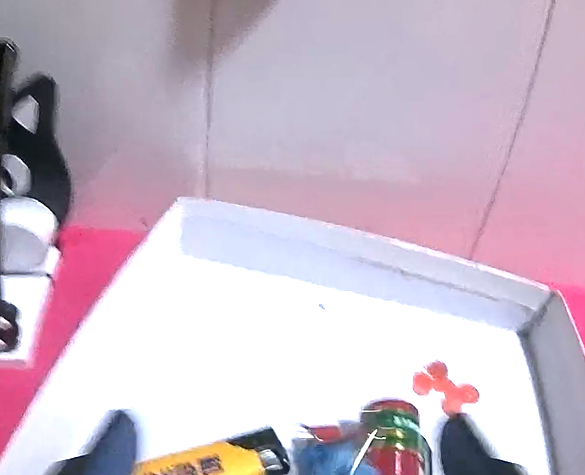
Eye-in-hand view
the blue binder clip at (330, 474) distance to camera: 14 cm
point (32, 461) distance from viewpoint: 13 cm
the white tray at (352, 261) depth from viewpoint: 27 cm
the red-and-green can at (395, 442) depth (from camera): 16 cm
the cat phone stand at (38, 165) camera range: 23 cm
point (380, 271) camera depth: 27 cm
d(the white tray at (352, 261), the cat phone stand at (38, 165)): 20 cm
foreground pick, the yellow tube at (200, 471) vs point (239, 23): the yellow tube at (200, 471)
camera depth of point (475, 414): 21 cm
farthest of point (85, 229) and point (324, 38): point (85, 229)
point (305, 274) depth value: 28 cm
